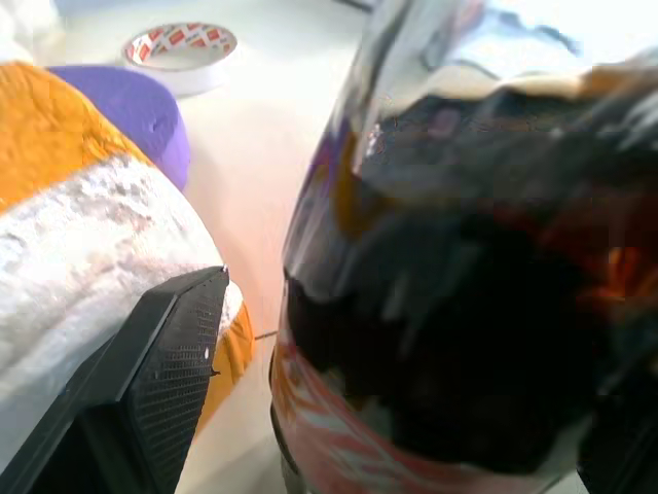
[request] Is the spot at pixel <230, 349> more than 0.2 m from where the picture was taken?
A) No
B) Yes
[reply] A
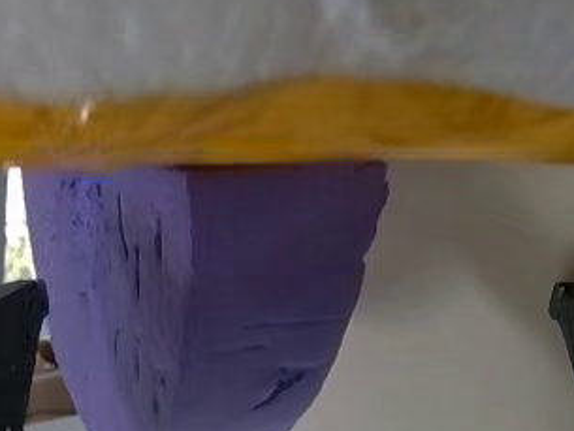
[request] Is the spot at pixel <206, 187> more than 0.087 m from where the picture was taken?
A) No
B) Yes
[reply] A
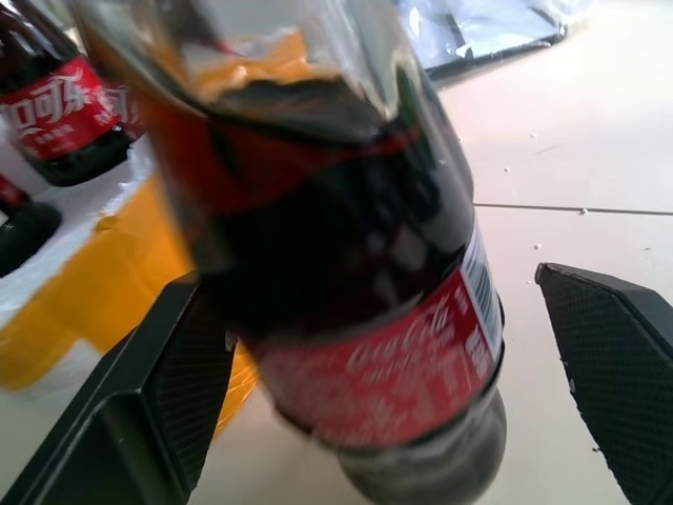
[request] Is the spot at pixel <362, 365> more than 0.03 m from where the picture was taken?
A) No
B) Yes
[reply] B
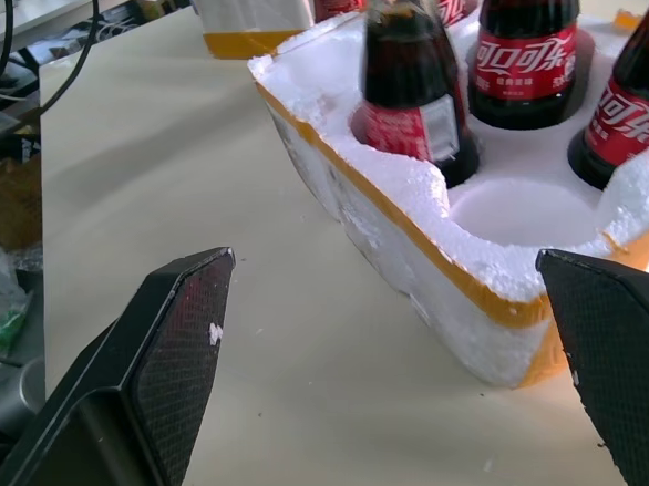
[request] Is the spot at pixel <636, 55> more than 0.09 m from where the picture was taken?
A) Yes
B) No
[reply] A
